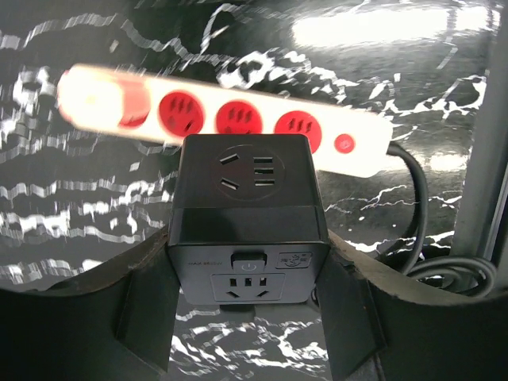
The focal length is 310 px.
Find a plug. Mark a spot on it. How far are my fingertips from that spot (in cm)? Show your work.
Where the fingertips would meet: at (251, 233), depth ≈ 14.9 cm
Plug: at (248, 244), depth ≈ 10.8 cm
Forward = object depth - fingertip depth = 10.8 - 14.9 = -4.1 cm
Right of the fingertips ≈ -0.1 cm
Down from the fingertips ≈ -0.2 cm
Distance = √(forward² + right² + down²) = √((-4.1)² + (-0.1)² + (-0.2)²) = 4.1 cm
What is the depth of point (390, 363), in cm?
7.1
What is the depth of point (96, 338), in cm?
6.2
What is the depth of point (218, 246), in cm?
10.8
